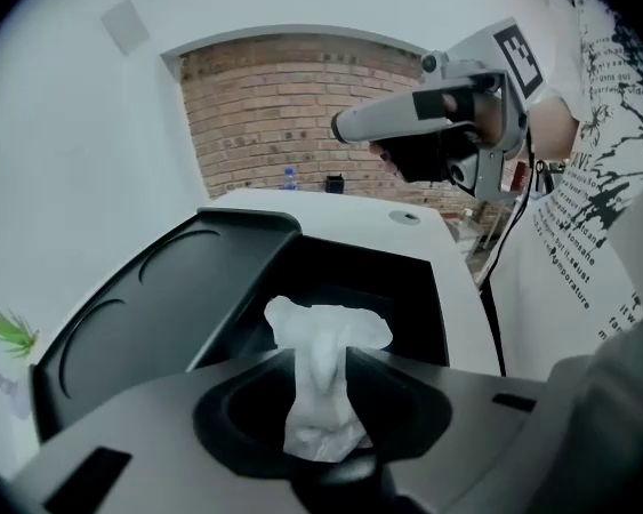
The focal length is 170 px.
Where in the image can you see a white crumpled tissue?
(324,375)

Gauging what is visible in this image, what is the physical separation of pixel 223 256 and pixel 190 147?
3.686 ft

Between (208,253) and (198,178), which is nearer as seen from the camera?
(208,253)

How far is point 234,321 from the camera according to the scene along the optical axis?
0.093 meters

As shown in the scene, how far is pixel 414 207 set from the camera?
437 millimetres

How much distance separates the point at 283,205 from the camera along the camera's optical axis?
443 mm

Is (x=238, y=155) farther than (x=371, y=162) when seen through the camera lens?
No

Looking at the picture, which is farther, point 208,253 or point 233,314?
point 208,253

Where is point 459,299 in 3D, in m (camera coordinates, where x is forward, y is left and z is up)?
(0.193, -0.187, -0.056)

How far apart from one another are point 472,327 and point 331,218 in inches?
12.54

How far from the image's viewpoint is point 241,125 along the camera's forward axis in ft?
2.620

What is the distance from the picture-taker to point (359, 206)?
0.433m

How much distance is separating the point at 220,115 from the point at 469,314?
1.277 metres

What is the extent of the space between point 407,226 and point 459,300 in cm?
20.1

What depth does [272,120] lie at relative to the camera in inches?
32.57

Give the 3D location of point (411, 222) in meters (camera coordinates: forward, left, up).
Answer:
(0.367, -0.207, 0.081)

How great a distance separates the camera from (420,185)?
1.320 meters

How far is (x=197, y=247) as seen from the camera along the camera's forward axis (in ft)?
0.486
